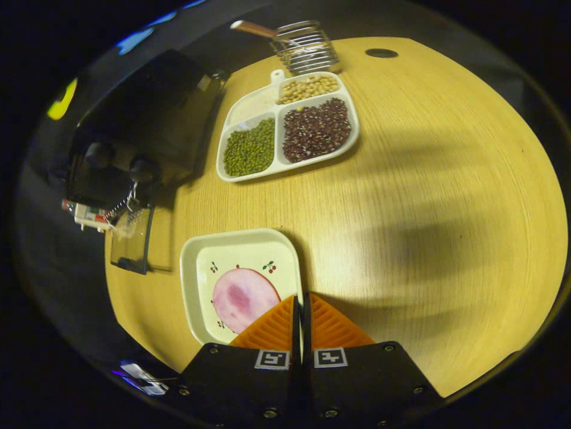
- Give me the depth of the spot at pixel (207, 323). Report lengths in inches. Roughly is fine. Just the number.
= 7
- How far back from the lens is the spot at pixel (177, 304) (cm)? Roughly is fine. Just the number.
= 22
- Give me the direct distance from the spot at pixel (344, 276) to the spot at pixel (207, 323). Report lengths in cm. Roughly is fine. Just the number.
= 17
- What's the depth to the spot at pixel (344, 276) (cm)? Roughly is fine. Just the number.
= 13
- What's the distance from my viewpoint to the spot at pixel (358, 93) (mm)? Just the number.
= 157
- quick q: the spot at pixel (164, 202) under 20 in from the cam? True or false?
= true
